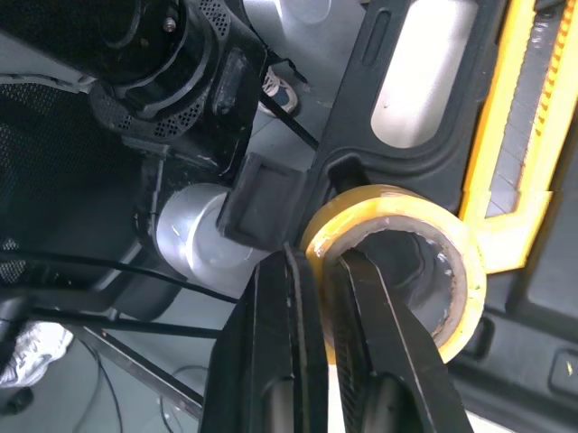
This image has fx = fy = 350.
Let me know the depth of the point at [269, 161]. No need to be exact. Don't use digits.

thirteen centimetres

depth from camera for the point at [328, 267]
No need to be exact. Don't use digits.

nine centimetres

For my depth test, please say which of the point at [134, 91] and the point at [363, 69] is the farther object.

the point at [134, 91]

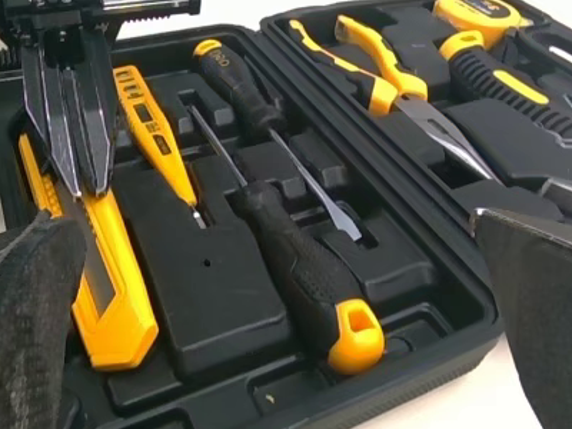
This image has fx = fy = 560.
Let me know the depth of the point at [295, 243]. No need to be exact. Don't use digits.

twenty-one centimetres

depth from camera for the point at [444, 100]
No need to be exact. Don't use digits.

thirty-one centimetres

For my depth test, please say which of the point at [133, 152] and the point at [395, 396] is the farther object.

the point at [133, 152]

